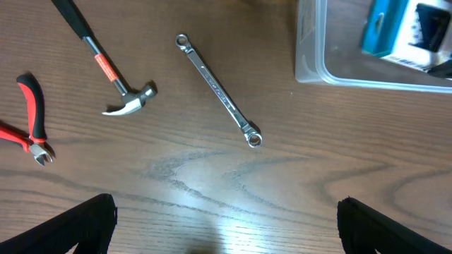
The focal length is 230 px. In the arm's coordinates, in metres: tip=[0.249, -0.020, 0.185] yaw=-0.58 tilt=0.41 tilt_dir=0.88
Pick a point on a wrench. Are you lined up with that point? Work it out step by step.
Wrench: at (219, 89)
Spot straight below the gripper: (218, 146)
Error right in the picture ≈ -0.001 m
Error up in the picture ≈ 0.071 m
Picture right, in the arm's axes = (cos(yaw), sin(yaw)) = (cos(-0.58), sin(-0.58)) = (0.836, -0.548)
Picture up, in the arm's axes = (-sin(yaw), cos(yaw)) = (0.548, 0.836)
Move = error right · picture right + error up · picture up = -0.001 · (0.836, -0.548) + 0.071 · (0.548, 0.836) = (0.038, 0.060) m
New position = tip + move = (0.249, -0.020) + (0.038, 0.060) = (0.287, 0.040) m
Length of the move = √(0.038² + 0.060²) = 0.071 m
Lined up (within 0.02 m)? 0.071 ≥ 0.02, so no
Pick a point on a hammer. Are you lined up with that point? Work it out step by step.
Hammer: at (106, 67)
Spot straight below the gripper: (218, 146)
Error right in the picture ≈ -0.135 m
Error up in the picture ≈ 0.095 m
Picture right, in the arm's axes = (cos(yaw), sin(yaw)) = (cos(-0.58), sin(-0.58)) = (0.836, -0.548)
Picture up, in the arm's axes = (-sin(yaw), cos(yaw)) = (0.548, 0.836)
Move = error right · picture right + error up · picture up = -0.135 · (0.836, -0.548) + 0.095 · (0.548, 0.836) = (-0.061, 0.153) m
New position = tip + move = (0.249, -0.020) + (-0.061, 0.153) = (0.188, 0.133) m
Length of the move = √((-0.061)² + 0.153²) = 0.165 m
Lined up (within 0.02 m)? 0.165 ≥ 0.02, so no
